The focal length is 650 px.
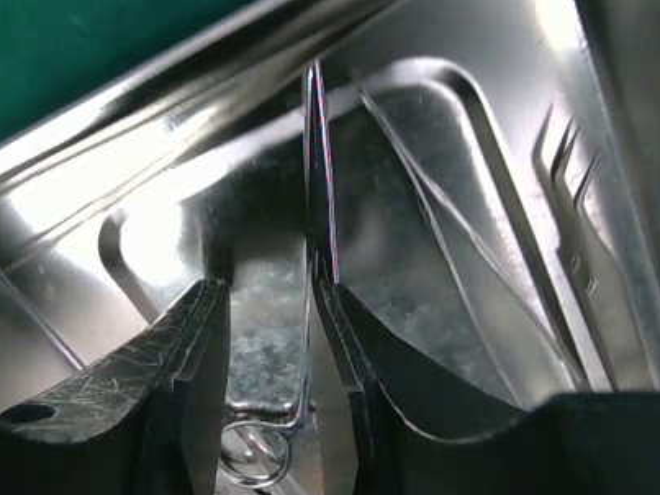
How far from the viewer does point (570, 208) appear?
15.6cm

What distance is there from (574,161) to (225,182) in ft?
0.258

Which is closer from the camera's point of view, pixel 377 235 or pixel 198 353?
pixel 198 353

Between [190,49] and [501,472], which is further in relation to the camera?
[190,49]

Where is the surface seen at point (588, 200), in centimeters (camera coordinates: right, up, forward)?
(6.0, 1.1, 15.6)

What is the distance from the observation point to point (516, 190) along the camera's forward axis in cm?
15.3

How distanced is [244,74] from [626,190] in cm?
9.2

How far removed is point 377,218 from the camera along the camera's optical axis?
0.500ft

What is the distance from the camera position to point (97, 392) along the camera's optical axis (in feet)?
0.260

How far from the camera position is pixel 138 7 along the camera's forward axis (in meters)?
0.119

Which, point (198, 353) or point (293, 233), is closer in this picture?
point (198, 353)

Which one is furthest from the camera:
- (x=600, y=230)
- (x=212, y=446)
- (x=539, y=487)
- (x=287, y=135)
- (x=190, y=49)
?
(x=600, y=230)

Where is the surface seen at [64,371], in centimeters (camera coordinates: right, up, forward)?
(-7.1, -3.3, 16.8)

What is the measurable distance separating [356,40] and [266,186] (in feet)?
0.125

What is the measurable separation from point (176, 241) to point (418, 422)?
0.095 meters

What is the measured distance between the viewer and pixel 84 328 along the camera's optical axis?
16.3 cm

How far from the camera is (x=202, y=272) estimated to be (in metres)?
0.157

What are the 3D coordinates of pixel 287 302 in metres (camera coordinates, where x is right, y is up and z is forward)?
(-0.011, -0.014, 0.164)

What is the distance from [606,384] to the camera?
0.190m

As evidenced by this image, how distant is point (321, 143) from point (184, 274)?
4.8cm

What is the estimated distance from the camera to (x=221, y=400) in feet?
0.439

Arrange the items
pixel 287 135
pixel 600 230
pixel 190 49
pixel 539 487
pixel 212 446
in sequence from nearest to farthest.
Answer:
pixel 539 487, pixel 190 49, pixel 212 446, pixel 287 135, pixel 600 230

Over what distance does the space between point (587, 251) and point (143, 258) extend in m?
0.108
